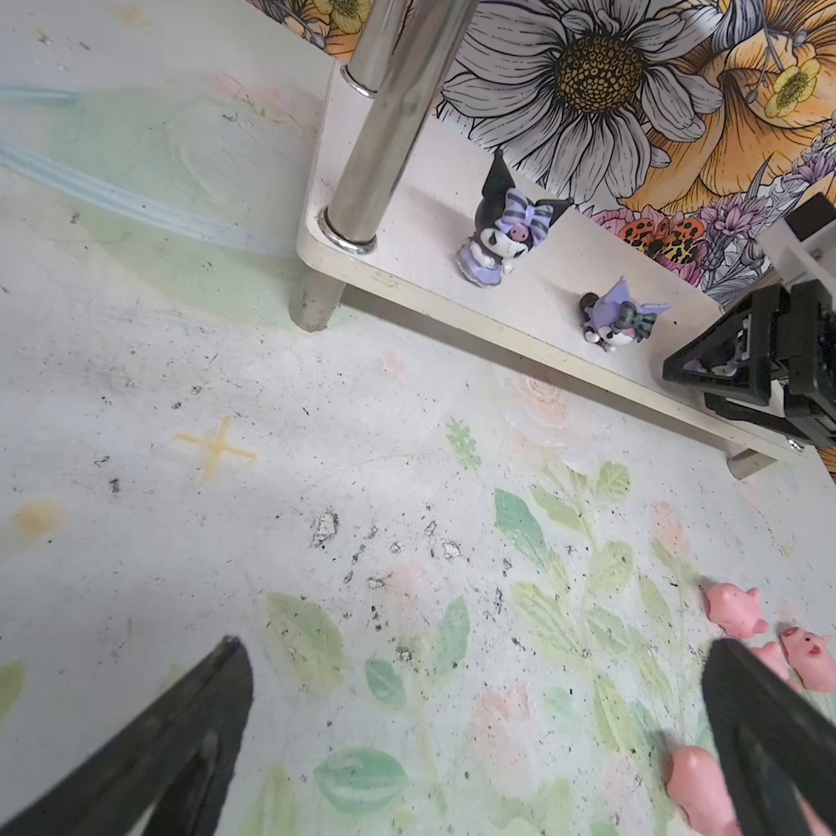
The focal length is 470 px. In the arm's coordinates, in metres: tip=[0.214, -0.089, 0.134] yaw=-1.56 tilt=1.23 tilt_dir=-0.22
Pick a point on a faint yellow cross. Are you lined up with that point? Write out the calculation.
Faint yellow cross: at (213, 445)
Where the gripper would land if lowered straight down: (290, 747)
Offset right in the picture ≈ -0.062 m
Offset up in the picture ≈ 0.104 m
Picture right, in the arm's axes = (cos(yaw), sin(yaw)) = (cos(-1.56), sin(-1.56)) = (0.011, -1.000)
Picture up, in the arm's axes = (-sin(yaw), cos(yaw)) = (1.000, 0.011)
Move = offset right × picture right + offset up × picture up = -0.062 × (0.011, -1.000) + 0.104 × (1.000, 0.011) = (0.103, 0.063) m
Goal = tip + move = (0.214, -0.089) + (0.103, 0.063) = (0.317, -0.026) m
Length of the move = √(0.103² + 0.063²) = 0.121 m
Lined up (within 0.02 m)? 0.121 ≥ 0.02, so no
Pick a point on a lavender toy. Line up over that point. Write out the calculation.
Lavender toy: at (515, 221)
Where the gripper would land if lowered straight down: (290, 747)
Offset right in the picture ≈ 0.030 m
Offset up in the picture ≈ 0.203 m
Picture right, in the arm's axes = (cos(yaw), sin(yaw)) = (cos(-1.56), sin(-1.56)) = (0.011, -1.000)
Picture up, in the arm's axes = (-sin(yaw), cos(yaw)) = (1.000, 0.011)
Move = offset right × picture right + offset up × picture up = 0.030 × (0.011, -1.000) + 0.203 × (1.000, 0.011) = (0.203, -0.028) m
Goal = tip + move = (0.214, -0.089) + (0.203, -0.028) = (0.417, -0.117) m
Length of the move = √(0.203² + (-0.028)²) = 0.205 m
Already lined up (within 0.02 m)? 0.205 ≥ 0.02, so no
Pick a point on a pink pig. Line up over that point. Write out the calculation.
Pink pig: at (733, 605)
Where the gripper would land if lowered straight down: (290, 747)
Offset right in the picture ≈ 0.294 m
Offset up in the picture ≈ 0.094 m
Picture right, in the arm's axes = (cos(yaw), sin(yaw)) = (cos(-1.56), sin(-1.56)) = (0.011, -1.000)
Picture up, in the arm's axes = (-sin(yaw), cos(yaw)) = (1.000, 0.011)
Move = offset right × picture right + offset up × picture up = 0.294 × (0.011, -1.000) + 0.094 × (1.000, 0.011) = (0.097, -0.293) m
Goal = tip + move = (0.214, -0.089) + (0.097, -0.293) = (0.311, -0.382) m
Length of the move = √(0.097² + (-0.293)²) = 0.309 m
Already lined up (within 0.02 m)? 0.309 ≥ 0.02, so no
